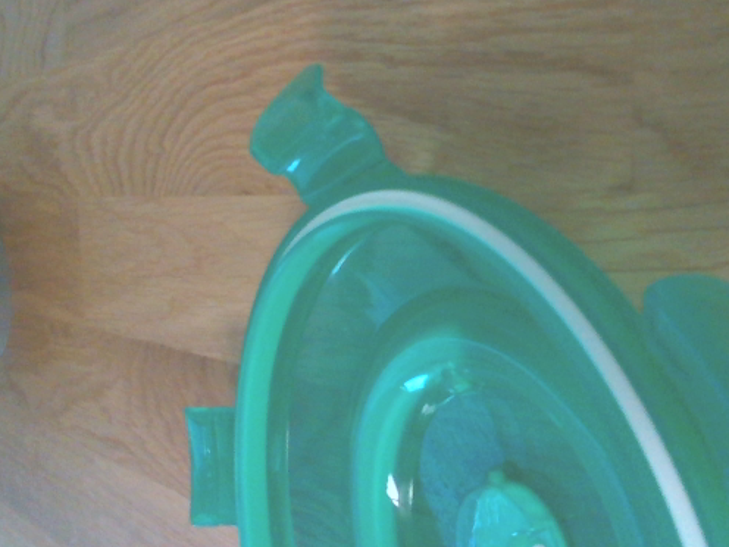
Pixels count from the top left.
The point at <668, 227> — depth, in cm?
15.4 cm
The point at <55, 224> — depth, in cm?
36.5 cm
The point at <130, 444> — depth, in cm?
33.1 cm
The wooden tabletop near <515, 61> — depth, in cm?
17.7 cm
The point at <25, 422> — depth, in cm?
41.3 cm
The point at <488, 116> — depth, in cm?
18.4 cm
